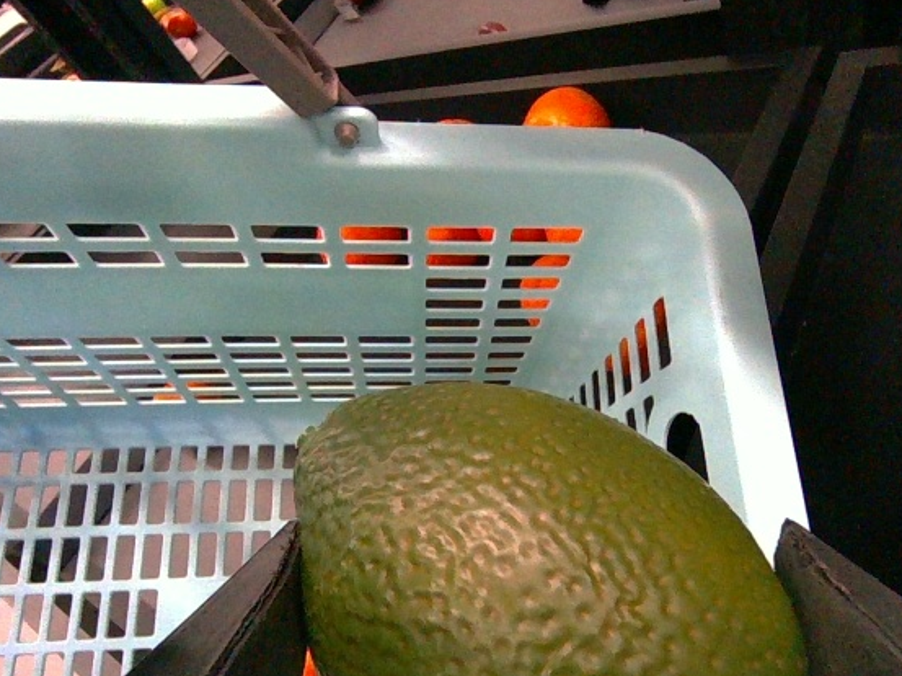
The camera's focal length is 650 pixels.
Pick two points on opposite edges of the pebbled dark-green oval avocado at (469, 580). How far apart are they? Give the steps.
Real size: about 6.1 cm
Edges: (302, 580), (778, 580)
Size in the image = 778 - 302 = 476 px
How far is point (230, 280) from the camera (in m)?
0.23
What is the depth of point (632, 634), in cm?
6.8
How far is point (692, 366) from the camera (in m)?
0.19
